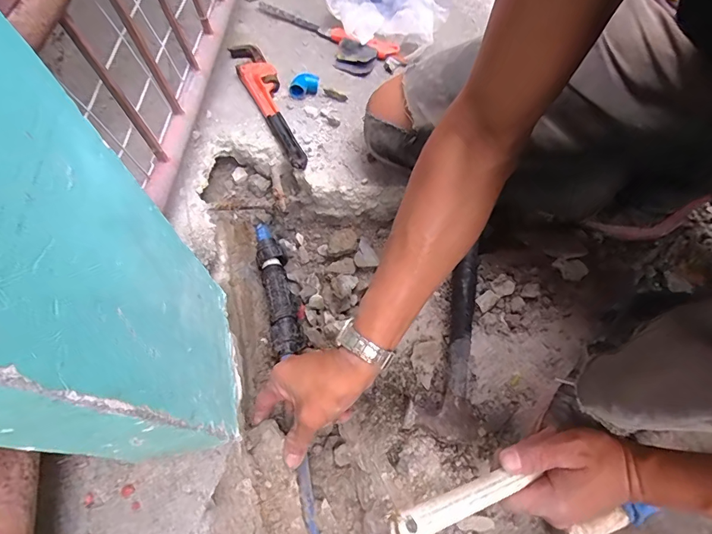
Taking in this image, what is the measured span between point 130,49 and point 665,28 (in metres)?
0.531

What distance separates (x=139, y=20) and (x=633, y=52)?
1.699 feet

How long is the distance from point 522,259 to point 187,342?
1.509ft

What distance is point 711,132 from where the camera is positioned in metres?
0.364

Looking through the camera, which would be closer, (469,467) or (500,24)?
(500,24)

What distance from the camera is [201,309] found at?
14.94 inches

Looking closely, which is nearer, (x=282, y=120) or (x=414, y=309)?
(x=414, y=309)

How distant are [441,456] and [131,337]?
352mm

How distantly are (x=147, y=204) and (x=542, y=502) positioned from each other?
1.330 ft

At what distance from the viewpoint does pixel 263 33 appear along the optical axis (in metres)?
0.722

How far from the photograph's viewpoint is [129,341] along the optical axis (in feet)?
0.795

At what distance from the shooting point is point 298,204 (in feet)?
2.081

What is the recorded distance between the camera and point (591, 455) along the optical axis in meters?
0.360

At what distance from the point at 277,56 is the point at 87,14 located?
1.198 feet

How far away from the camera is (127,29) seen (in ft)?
1.357

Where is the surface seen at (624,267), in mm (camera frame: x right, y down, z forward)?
(377, 0, 585)

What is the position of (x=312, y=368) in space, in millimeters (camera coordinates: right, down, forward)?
(-43, 102, 415)

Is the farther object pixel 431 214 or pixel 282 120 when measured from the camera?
pixel 282 120

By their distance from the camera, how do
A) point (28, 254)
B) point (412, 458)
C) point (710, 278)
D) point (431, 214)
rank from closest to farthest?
point (28, 254) → point (431, 214) → point (412, 458) → point (710, 278)

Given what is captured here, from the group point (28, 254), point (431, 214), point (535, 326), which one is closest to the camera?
point (28, 254)

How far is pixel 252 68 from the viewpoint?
64.9cm

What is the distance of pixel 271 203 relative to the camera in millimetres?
601

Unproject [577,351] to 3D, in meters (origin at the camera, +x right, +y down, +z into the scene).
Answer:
(0.282, 0.108, 0.529)
